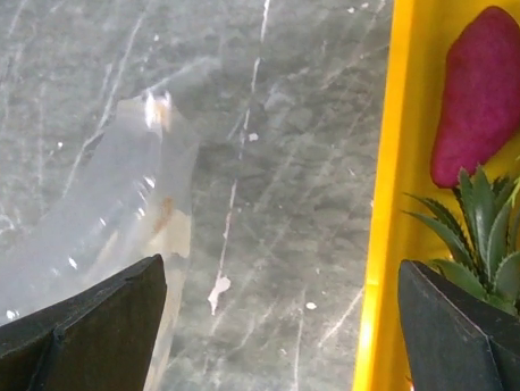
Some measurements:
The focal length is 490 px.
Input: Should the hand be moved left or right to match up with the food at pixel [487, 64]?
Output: right
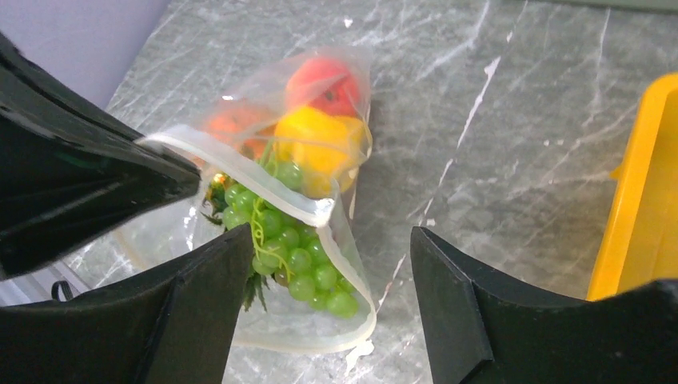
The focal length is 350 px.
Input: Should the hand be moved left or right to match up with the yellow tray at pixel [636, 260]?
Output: right
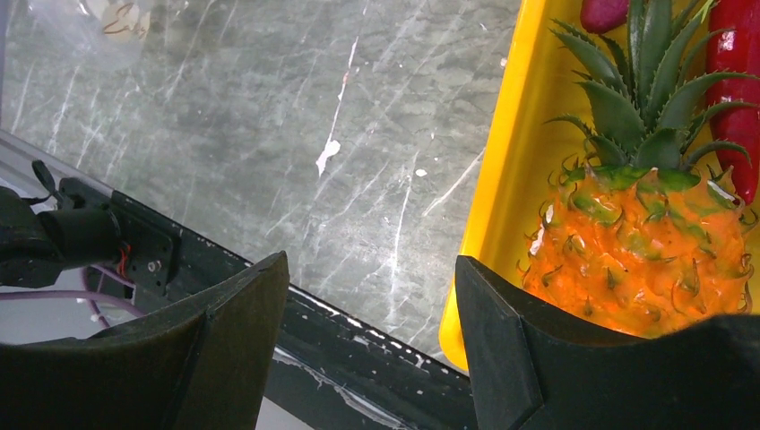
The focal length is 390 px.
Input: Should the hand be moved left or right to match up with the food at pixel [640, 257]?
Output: right
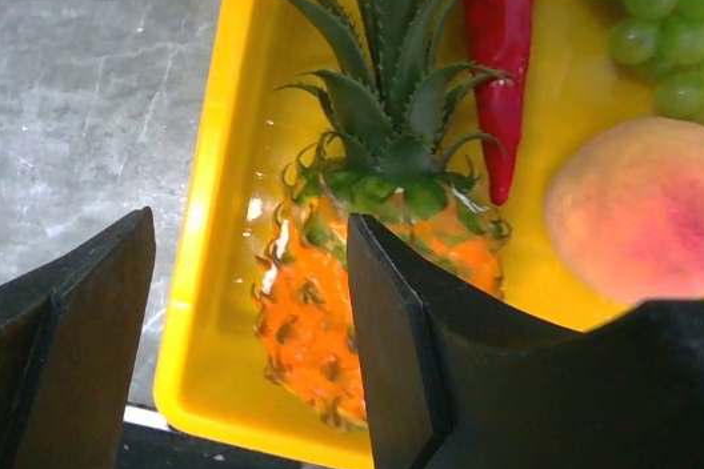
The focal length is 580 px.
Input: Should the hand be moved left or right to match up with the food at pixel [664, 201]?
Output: right
